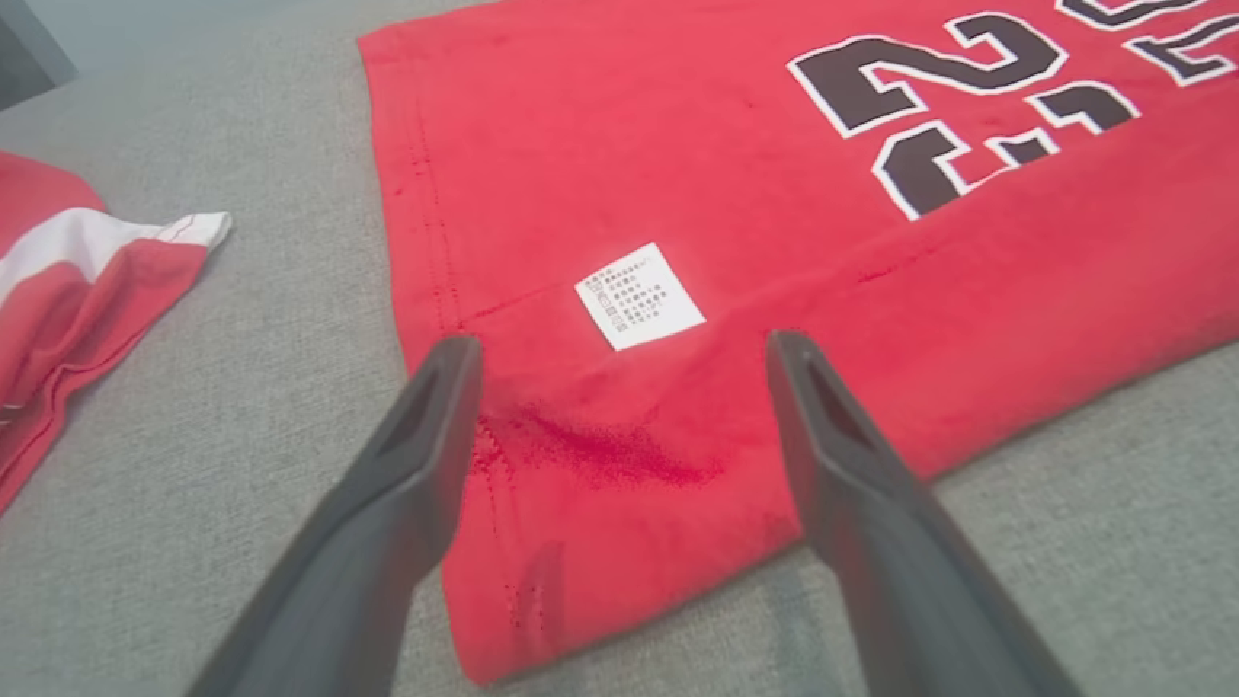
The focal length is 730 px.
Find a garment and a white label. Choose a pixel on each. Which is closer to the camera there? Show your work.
Garment: pixel (1027, 112), depth ≈ 21.6 cm
White label: pixel (640, 304), depth ≈ 19.3 cm
Compare the depths: 19.3 < 21.6
Closer: white label
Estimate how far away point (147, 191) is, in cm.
27.5
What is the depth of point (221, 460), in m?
0.189
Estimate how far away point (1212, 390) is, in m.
0.165
